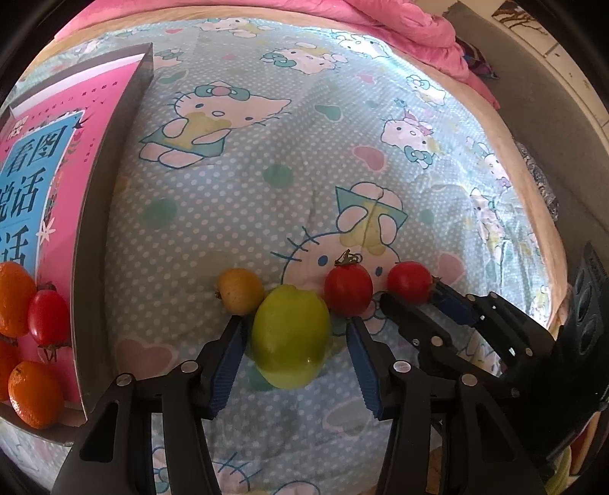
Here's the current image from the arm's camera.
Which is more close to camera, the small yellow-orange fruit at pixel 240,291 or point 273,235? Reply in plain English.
Of the small yellow-orange fruit at pixel 240,291 and point 273,235, nearest the camera position is the small yellow-orange fruit at pixel 240,291.

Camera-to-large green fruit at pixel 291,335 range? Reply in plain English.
The large green fruit at pixel 291,335 is at a depth of 0.098 meters.

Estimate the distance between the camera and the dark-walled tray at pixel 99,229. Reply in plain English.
The scene depth at the dark-walled tray at pixel 99,229 is 0.093 meters.

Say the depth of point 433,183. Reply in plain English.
The estimated depth of point 433,183 from the camera is 0.204 meters.

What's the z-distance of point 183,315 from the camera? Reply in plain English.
The camera is separated from point 183,315 by 0.108 meters.

